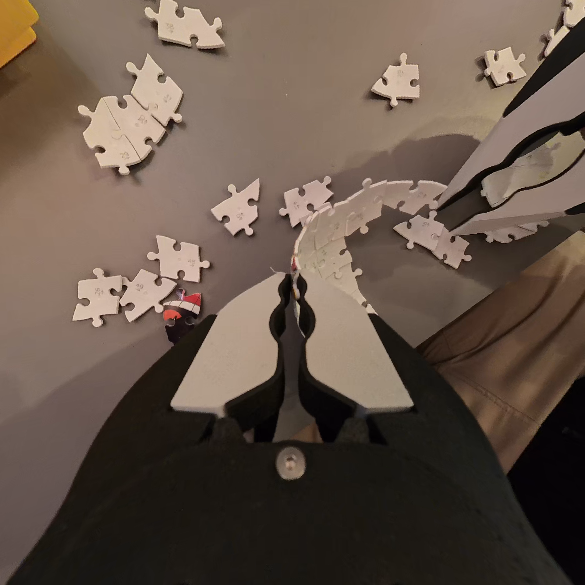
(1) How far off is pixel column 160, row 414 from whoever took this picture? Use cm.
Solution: Roughly 6.1 centimeters.
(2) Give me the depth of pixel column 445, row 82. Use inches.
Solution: Roughly 7.7 inches.
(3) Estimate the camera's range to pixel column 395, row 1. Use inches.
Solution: Roughly 7.2 inches.
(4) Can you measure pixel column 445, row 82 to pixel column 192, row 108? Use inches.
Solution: Roughly 7.8 inches.
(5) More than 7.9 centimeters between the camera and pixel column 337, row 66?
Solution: Yep.
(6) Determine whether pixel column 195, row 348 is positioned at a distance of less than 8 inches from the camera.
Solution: Yep.
